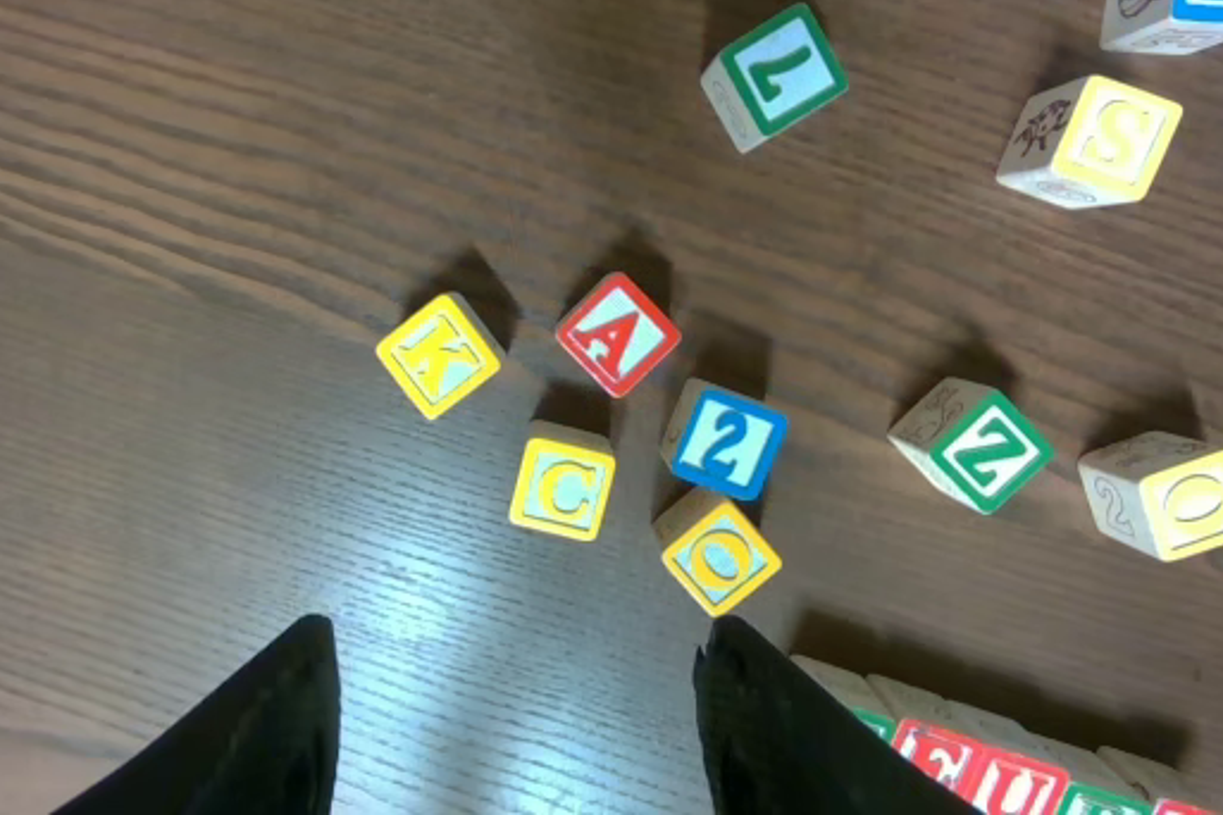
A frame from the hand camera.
Sweeping a ruler's edge top-to-bottom across the picture, which object does it meet first, the yellow cube seen at (439, 353) or the yellow block seen at (1197, 506)?
A. the yellow block
B. the yellow cube
-> B
If the yellow cube seen at (439, 353) tows the yellow block seen at (1197, 506) behind it, which way is the pair heading in the image, right or left?
A. left
B. right
-> A
Which way would a fan aimed from the yellow block seen at (1197, 506) at the yellow cube seen at (439, 353) push the air, right or left as seen by the camera?
A. left
B. right
-> A
